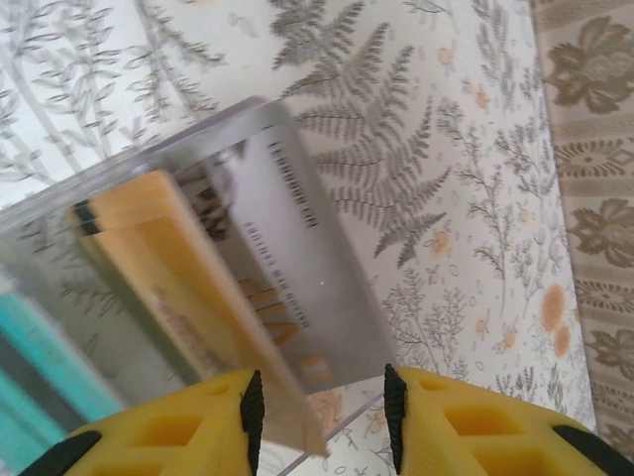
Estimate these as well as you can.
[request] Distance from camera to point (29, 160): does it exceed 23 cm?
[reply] no
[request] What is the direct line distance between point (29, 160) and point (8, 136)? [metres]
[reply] About 0.008 m apart.
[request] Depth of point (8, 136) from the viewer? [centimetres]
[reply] 11.7 cm or so.
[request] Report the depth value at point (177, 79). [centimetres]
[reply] 14.3 cm.
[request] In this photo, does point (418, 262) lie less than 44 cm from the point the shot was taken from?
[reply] yes
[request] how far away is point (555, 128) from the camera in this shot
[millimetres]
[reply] I'd estimate 326 mm.
